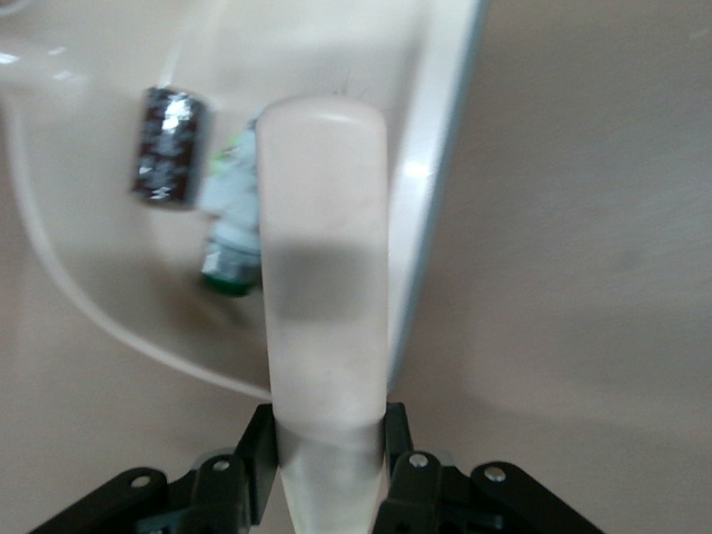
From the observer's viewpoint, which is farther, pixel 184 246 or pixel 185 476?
pixel 184 246

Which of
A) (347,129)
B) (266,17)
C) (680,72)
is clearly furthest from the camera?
(266,17)

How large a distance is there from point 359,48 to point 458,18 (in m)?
0.05

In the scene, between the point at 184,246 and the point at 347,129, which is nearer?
the point at 347,129

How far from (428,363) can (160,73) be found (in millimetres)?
207

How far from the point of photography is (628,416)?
17.9 centimetres

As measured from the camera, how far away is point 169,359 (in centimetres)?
18.3

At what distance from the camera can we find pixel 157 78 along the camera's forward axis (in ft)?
0.76

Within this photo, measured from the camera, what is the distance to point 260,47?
21.7 centimetres

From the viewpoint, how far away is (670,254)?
0.571ft

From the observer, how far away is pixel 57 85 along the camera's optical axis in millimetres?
211

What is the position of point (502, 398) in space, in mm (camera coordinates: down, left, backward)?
(58, -64, -192)

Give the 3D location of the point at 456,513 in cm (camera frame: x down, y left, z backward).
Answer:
(6.0, -2.4, -10.4)

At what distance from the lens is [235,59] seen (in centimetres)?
22.1

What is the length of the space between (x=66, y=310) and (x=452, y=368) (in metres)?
0.22

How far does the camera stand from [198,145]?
0.22 meters

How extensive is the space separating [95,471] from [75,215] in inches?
5.94

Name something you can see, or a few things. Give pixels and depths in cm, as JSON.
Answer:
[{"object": "component", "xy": [229, 229], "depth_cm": 22.0}, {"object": "cylinder", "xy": [171, 148], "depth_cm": 21.8}, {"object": "beige brush", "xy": [323, 278], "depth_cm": 12.3}]
